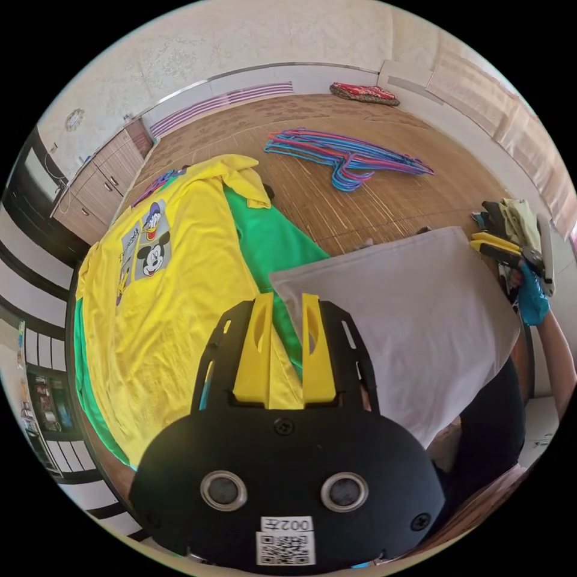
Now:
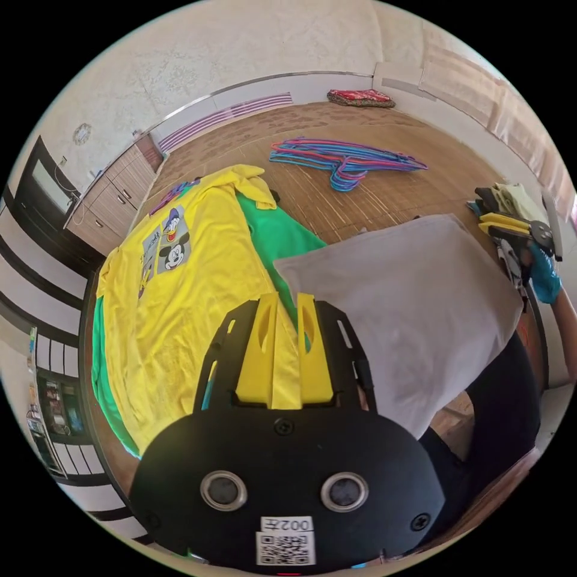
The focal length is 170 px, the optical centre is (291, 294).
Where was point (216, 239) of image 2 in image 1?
[198, 244]
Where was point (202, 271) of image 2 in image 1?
[182, 281]
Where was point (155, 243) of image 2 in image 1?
[134, 241]
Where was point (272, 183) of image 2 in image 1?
[266, 176]
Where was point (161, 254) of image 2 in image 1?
[140, 255]
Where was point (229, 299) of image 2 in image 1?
[213, 319]
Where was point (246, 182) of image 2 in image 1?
[237, 175]
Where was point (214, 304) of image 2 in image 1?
[196, 323]
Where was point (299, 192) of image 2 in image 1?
[296, 188]
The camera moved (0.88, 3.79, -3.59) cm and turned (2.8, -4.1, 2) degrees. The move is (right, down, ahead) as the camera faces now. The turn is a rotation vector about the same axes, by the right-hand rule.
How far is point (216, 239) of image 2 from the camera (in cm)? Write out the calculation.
In image 1: (198, 244)
Lens distortion: too large to triangulate
Estimated depth ≈ 27.0 cm
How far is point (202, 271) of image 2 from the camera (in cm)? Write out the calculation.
In image 1: (182, 281)
Lens distortion: too large to triangulate
Estimated depth ≈ 27.5 cm
